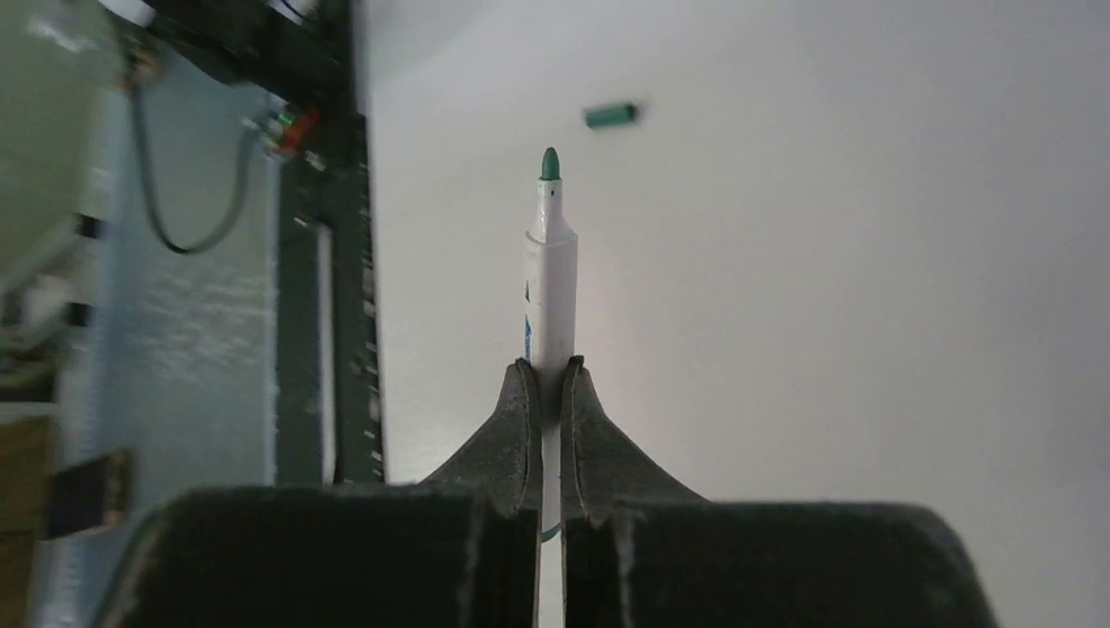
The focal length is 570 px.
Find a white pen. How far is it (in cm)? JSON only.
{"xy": [549, 238], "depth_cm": 12.4}
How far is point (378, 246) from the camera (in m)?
0.441
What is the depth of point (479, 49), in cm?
42.4
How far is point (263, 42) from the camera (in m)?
0.439
